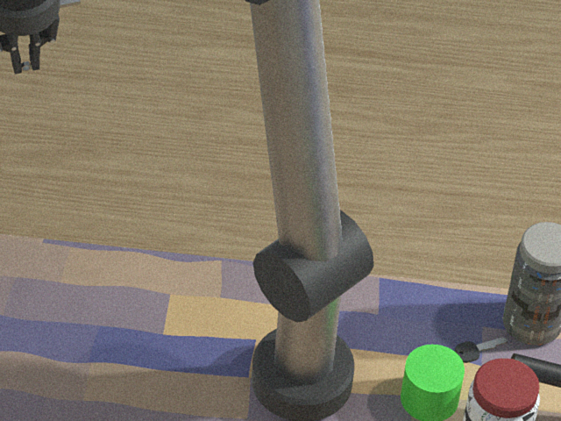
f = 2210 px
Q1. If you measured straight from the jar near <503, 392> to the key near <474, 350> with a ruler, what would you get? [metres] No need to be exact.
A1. Around 0.2 m, point to point.

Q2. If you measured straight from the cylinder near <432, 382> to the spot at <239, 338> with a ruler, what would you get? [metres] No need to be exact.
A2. Around 0.2 m, point to point.

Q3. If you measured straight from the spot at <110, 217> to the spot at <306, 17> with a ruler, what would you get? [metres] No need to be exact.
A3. Around 1.3 m, point to point.

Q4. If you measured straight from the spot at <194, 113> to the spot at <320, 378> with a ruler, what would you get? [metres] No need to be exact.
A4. Around 1.2 m, point to point.

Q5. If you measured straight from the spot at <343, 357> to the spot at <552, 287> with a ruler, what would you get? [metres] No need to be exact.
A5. Around 0.2 m, point to point.

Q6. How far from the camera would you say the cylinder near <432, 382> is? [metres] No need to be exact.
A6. Maybe 2.1 m.

